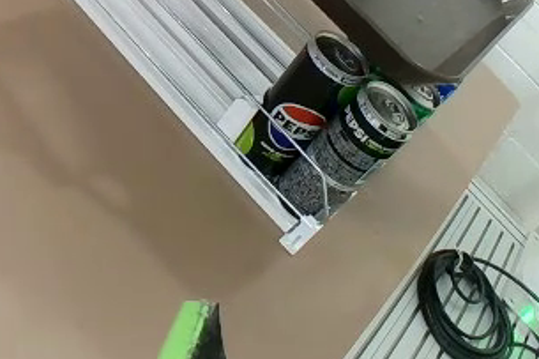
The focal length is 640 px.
1. Is the black can located at <375, 122> too wide to go between the gripper's fingers at their full opening of 3.7 centimeters? True or false?
True.
2. Determine if the black can located at <375, 122> sits right or left of the rack located at <205, 52> in the picture.
Right.
3. Within the camera frame, is the tray located at <426, 7> situated up or down from the black can located at <375, 122>?
Up.
4. To reach the tray located at <426, 7>, which way would the rack located at <205, 52> need to slide across the image, right or left?
Right.
5. Image-space vertical direction needed to move the black can located at <375, 122> onto the rack located at <205, 52>: up or down?
Up.
